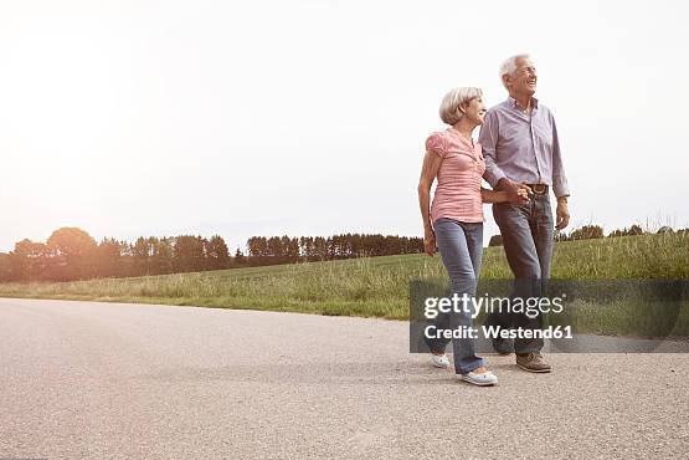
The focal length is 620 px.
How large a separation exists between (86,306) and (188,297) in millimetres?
2994

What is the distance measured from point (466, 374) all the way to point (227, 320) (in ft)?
20.6

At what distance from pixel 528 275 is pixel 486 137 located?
1.11m

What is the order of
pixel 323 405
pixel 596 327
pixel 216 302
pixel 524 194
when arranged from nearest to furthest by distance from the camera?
pixel 323 405 < pixel 524 194 < pixel 596 327 < pixel 216 302

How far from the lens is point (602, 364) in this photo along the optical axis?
15.1 ft

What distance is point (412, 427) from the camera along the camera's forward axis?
3.15 meters

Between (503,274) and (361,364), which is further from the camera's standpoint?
(503,274)

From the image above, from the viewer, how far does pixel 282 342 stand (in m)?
6.67

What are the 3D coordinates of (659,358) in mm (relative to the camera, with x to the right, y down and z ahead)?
(2418, 986, 4729)

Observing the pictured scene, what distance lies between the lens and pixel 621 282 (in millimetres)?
8064

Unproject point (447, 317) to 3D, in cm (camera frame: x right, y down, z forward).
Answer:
(77, 66, 462)

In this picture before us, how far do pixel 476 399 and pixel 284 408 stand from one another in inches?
45.1

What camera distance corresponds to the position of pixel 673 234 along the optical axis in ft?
35.7

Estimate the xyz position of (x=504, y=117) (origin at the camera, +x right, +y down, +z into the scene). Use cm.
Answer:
(124, -87, 476)

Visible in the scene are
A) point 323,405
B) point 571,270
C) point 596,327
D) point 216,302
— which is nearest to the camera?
point 323,405

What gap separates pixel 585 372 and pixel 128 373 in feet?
11.7

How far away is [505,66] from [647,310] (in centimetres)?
311

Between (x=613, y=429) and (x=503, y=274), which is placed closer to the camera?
(x=613, y=429)

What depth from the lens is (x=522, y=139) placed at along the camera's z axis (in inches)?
186

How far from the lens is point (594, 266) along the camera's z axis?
32.9ft

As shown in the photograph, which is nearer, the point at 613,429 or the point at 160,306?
the point at 613,429

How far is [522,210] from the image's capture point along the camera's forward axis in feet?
15.3

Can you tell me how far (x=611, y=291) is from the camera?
7.95 m
